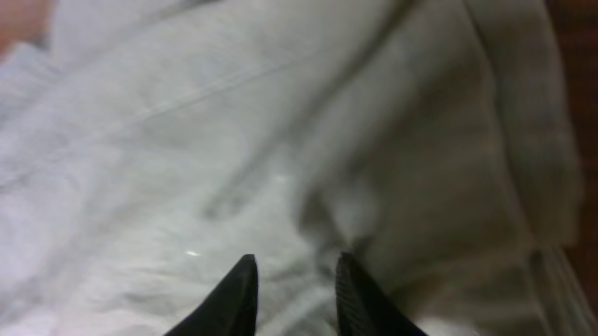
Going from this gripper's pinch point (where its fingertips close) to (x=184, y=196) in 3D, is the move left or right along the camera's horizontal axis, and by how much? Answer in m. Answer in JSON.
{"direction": "left", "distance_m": 0.054}

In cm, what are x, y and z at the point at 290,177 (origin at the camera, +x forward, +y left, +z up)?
(11.6, 0.2, -0.4)

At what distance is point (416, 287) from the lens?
0.096 metres

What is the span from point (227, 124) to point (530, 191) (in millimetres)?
106

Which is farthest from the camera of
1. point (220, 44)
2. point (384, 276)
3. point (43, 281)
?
point (43, 281)

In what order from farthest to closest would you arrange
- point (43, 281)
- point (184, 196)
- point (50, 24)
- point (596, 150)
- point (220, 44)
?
point (43, 281) > point (50, 24) > point (184, 196) > point (220, 44) > point (596, 150)

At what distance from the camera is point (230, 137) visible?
0.421ft

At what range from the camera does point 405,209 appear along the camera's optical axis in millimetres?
95

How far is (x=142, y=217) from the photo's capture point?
0.163m

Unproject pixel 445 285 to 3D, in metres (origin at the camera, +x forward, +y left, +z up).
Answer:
(0.092, -0.045, -0.036)

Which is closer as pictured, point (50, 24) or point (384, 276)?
point (384, 276)

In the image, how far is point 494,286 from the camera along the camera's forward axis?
8.5 centimetres

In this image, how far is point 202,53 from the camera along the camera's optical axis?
0.428 feet

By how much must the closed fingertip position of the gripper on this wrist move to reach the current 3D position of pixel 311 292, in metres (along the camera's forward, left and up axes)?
(0.023, -0.006, -0.014)

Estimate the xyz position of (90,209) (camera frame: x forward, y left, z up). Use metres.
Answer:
(0.188, 0.129, -0.027)

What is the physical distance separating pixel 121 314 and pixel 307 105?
0.574 feet

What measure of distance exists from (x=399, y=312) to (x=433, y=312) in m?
0.042

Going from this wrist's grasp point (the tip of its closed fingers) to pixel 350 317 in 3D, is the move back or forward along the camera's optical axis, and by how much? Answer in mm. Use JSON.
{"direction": "back", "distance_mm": 19}

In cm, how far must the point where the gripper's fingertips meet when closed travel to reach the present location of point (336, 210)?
2.7

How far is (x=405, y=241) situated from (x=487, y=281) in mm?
24

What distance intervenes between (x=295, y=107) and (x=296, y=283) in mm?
69

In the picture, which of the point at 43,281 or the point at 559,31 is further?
the point at 43,281

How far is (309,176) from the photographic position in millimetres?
111

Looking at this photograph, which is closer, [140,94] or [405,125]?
[405,125]

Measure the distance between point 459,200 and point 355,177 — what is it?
0.032 m

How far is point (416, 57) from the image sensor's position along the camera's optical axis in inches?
3.57

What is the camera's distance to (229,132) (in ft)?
0.420
